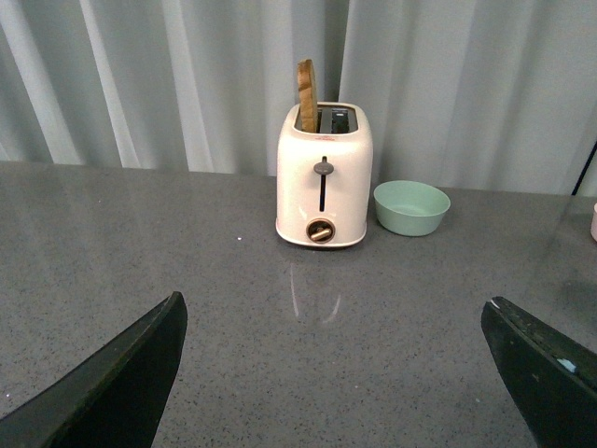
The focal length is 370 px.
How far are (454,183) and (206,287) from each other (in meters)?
0.538

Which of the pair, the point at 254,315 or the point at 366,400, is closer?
the point at 366,400

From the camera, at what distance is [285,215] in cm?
51.8

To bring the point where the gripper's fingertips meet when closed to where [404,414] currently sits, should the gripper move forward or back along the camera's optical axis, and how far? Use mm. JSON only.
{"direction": "forward", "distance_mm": 227}

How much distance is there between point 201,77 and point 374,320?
51.4cm

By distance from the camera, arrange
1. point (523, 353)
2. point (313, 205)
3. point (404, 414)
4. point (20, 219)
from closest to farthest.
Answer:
point (523, 353) → point (404, 414) → point (313, 205) → point (20, 219)

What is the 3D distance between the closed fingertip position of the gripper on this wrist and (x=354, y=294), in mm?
374

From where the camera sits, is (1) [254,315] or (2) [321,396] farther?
(1) [254,315]

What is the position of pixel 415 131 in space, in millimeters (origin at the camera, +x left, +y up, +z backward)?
(-217, 182, -687)

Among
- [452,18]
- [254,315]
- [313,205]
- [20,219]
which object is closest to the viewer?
[254,315]

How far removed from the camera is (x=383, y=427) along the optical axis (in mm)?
319

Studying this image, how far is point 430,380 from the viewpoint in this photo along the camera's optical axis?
359 mm

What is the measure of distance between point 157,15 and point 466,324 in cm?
68.2

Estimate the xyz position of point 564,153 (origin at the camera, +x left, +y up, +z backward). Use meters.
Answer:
(-0.490, 0.139, -0.677)

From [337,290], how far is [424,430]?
7.56 inches

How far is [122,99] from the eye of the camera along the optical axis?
0.703 m

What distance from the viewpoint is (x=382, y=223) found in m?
0.595

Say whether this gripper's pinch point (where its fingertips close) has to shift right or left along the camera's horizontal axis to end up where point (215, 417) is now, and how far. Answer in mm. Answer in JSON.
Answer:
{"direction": "left", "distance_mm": 81}

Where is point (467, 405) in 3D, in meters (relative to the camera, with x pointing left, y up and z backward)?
(-0.155, -0.161, -0.337)

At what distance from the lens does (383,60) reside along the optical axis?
63.3cm

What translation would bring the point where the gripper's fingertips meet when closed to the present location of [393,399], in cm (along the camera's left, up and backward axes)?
(-7.9, -13.6, -23.9)

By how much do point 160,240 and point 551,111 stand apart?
0.695m

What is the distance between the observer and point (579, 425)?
7.0 centimetres

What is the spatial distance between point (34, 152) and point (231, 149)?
465 millimetres

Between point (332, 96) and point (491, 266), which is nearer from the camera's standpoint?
point (491, 266)

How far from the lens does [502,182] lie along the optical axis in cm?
73.8

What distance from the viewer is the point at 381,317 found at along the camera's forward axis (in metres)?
0.431
